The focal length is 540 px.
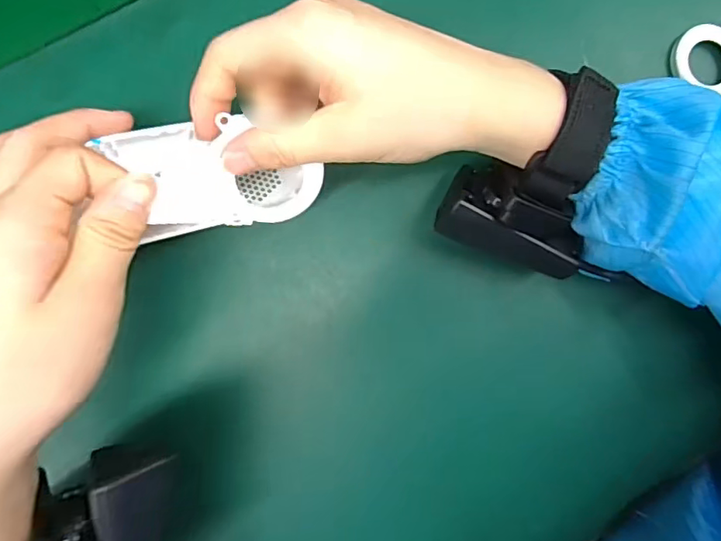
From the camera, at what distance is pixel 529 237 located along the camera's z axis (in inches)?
9.56

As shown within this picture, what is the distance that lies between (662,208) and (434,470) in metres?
0.202

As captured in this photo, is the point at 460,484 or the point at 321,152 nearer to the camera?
the point at 321,152

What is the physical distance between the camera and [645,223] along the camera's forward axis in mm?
214

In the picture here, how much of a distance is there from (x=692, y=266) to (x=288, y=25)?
201mm

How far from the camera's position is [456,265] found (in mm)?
312

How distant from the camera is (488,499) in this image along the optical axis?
0.321m

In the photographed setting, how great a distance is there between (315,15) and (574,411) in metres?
0.258

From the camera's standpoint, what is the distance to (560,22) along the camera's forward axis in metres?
0.306

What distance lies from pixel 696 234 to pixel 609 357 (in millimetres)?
115

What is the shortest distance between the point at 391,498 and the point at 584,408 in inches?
4.87

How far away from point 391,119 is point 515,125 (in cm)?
5.1

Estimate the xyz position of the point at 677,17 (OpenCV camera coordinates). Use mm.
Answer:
(194, -155, 289)

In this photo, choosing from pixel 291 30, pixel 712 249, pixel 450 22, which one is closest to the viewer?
pixel 291 30

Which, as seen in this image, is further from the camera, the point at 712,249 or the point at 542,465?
the point at 542,465

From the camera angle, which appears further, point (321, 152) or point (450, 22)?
point (450, 22)

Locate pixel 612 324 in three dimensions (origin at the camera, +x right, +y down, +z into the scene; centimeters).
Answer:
(15.0, 3.2, 30.6)

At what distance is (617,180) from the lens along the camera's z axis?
215mm

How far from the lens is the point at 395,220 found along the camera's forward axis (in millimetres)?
307

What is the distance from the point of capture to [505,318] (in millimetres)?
314

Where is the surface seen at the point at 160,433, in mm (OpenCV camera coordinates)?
(-99, 82, 316)

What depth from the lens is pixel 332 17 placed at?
19.4 cm

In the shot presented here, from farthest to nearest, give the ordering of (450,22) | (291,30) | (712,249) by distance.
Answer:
1. (450,22)
2. (712,249)
3. (291,30)
